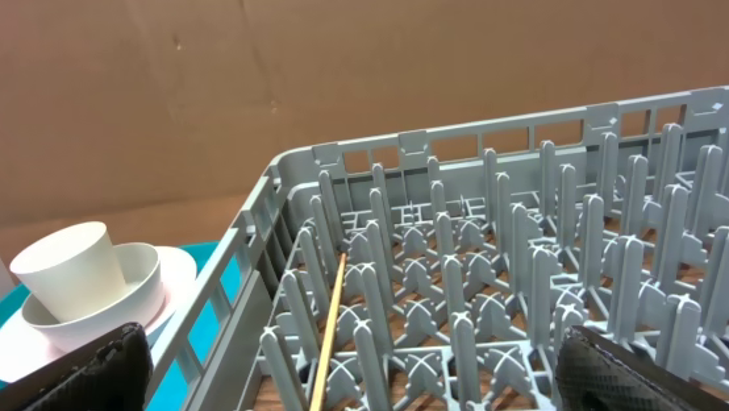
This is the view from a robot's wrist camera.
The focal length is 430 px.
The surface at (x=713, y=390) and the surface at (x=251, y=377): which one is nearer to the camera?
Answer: The surface at (x=713, y=390).
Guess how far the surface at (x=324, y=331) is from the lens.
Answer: ~352 mm.
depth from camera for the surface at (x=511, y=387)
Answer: ~282 mm.
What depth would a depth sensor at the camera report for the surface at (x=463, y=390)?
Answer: ~249 mm.
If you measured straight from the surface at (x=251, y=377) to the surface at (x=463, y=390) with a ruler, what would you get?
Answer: ~150 mm.
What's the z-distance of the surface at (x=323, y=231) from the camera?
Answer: ~441 mm.
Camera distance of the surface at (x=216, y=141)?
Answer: ~618 mm.
